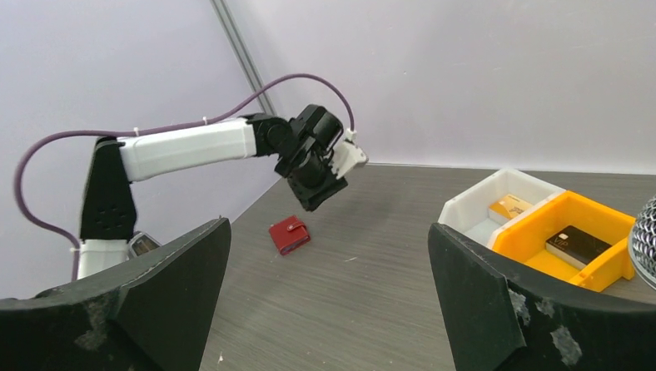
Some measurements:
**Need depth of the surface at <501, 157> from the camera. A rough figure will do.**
Maybe 31 inches.

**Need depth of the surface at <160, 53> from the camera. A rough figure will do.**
Maybe 35 inches.

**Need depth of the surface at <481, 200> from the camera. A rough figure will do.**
Maybe 25 inches.

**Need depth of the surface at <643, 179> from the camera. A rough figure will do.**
Maybe 24 inches.

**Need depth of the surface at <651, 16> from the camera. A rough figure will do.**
Maybe 21 inches.

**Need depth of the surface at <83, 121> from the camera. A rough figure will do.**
Maybe 31 inches.

